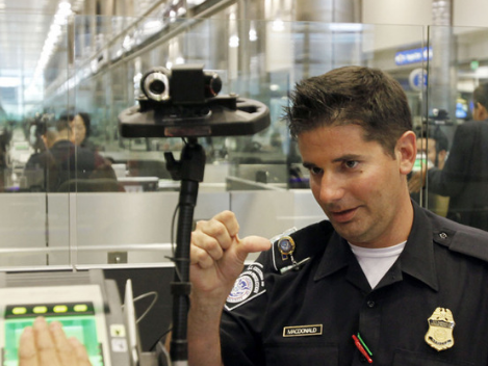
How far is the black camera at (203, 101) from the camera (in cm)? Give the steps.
Edge pixels: (119, 115), (270, 115)
Actual size ≈ 19.4 cm
Size in the image = 270 - 119 = 151 px
Focal length ≈ 810 px
Depth = focal length × actual size / size in the image = 810 × 19.4 / 151 = 104.1 cm
